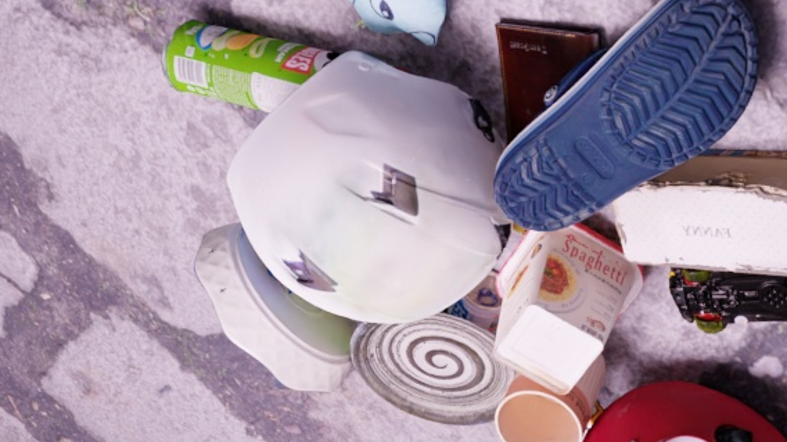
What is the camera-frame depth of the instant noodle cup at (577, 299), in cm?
112.5
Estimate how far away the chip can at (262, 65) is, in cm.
116.0
